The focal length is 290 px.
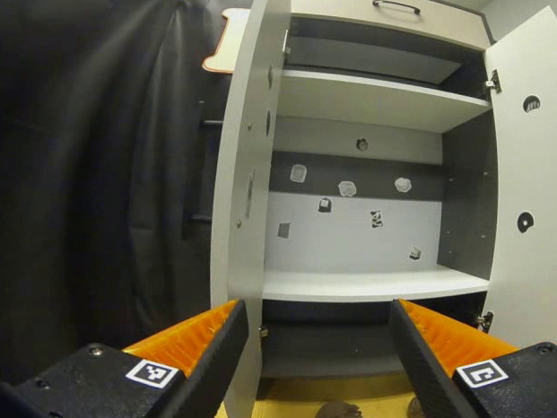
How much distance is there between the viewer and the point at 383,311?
28.11 inches

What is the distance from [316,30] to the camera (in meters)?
0.539

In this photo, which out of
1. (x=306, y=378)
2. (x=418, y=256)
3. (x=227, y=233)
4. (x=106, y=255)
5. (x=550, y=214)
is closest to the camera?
(x=227, y=233)

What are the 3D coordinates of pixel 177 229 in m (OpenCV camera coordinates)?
(-0.308, 0.075, 0.831)

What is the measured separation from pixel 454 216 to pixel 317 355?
0.516m

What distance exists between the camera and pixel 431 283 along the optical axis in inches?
20.39

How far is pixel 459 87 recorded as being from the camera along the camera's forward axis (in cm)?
58.8

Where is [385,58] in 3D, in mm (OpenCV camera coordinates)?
(272, -447, 617)

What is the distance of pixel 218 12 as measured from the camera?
782 mm

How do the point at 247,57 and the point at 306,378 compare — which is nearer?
the point at 247,57

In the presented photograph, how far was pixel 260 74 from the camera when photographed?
27.2cm

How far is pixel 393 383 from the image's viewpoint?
534 millimetres

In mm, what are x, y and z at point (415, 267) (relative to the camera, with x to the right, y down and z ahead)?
(376, 198, 723)

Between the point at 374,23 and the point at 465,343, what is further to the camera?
the point at 374,23

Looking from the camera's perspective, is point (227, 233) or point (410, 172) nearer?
point (227, 233)

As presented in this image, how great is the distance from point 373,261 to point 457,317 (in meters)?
0.296

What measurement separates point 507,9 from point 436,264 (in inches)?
83.26

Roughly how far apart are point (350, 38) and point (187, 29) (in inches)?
24.15

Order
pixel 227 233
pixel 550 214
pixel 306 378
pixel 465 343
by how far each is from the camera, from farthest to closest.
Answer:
pixel 306 378 > pixel 550 214 > pixel 227 233 > pixel 465 343

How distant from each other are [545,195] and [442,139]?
449 millimetres

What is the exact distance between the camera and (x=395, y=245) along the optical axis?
2.441 ft

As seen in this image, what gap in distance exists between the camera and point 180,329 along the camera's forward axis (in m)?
0.117

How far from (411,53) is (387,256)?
627 mm
